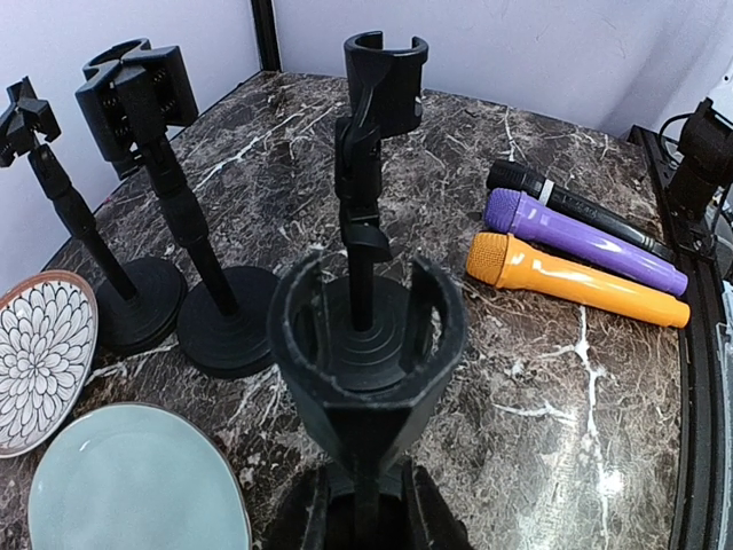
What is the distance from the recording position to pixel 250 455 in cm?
26.1

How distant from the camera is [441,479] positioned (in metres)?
0.245

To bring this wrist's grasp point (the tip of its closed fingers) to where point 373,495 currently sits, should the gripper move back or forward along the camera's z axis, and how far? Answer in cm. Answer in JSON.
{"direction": "back", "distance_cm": 1.9}

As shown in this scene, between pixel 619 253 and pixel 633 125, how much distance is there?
40.4cm

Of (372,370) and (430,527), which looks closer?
(430,527)

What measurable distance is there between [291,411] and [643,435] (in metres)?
0.287

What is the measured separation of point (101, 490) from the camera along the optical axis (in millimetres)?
228

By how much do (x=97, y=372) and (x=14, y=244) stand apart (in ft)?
0.777

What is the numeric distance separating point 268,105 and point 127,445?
52.7 centimetres

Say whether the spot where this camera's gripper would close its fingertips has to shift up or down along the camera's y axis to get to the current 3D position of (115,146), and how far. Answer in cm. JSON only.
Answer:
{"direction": "up", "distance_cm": 11.5}

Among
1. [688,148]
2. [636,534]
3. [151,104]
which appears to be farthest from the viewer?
[688,148]

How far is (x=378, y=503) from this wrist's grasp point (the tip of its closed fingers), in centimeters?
2.1

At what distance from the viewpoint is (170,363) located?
12.19 inches

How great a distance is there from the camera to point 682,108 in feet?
1.553

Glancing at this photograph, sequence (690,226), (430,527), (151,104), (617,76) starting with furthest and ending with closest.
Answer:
1. (617,76)
2. (690,226)
3. (151,104)
4. (430,527)

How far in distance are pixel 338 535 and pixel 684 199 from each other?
54.9cm

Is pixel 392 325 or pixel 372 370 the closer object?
pixel 372 370

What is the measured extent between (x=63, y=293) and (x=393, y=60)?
0.390 m

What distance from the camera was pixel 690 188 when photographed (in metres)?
0.362

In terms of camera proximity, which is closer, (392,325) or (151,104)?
(151,104)

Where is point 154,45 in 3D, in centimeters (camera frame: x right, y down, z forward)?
(-30.7, -34.9, 46.9)

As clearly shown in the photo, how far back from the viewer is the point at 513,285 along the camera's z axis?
321 mm

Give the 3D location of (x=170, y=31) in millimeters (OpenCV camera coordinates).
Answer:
(-293, -383, 485)

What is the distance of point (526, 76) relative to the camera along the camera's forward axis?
57.4cm

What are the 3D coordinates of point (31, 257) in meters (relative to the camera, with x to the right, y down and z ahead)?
(-0.423, -0.025, 0.389)

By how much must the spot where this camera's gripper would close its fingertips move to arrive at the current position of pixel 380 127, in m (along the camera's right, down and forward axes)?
(0.008, -0.122, 0.078)

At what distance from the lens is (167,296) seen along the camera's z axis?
0.337 m
